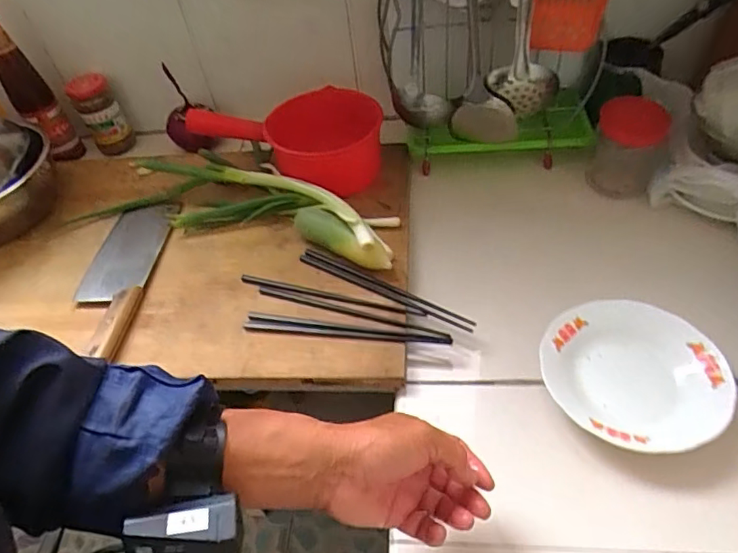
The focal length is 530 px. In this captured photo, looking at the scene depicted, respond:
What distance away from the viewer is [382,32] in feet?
2.54

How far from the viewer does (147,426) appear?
0.34m

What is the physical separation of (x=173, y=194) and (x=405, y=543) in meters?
0.58

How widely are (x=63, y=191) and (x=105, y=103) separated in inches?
6.52

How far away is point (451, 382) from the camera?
22.77 inches

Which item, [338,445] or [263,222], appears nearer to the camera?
[338,445]

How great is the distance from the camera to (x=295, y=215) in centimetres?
71.8

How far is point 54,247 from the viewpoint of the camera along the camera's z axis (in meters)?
0.75

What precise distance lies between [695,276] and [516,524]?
44.2 centimetres

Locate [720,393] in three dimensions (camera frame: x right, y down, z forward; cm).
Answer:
(33.1, 11.0, 49.8)

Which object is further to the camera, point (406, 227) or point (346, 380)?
point (406, 227)

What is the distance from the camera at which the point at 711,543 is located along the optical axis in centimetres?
44.2

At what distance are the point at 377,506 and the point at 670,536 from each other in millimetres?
259

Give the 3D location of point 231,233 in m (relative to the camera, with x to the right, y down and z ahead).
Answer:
(-0.190, -0.060, 0.735)

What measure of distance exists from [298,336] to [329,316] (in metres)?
0.04

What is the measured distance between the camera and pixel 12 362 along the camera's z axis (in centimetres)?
31.3

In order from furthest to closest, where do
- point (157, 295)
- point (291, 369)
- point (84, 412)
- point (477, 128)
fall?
point (477, 128) > point (157, 295) > point (291, 369) > point (84, 412)

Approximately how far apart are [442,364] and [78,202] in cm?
59.7

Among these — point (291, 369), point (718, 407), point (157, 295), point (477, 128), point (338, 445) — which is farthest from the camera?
point (477, 128)

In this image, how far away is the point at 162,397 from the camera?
0.36m

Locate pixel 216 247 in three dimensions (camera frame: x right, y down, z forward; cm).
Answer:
(-20.7, -4.0, 71.8)

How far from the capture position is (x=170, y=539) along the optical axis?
0.32m

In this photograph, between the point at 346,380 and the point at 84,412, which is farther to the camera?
the point at 346,380
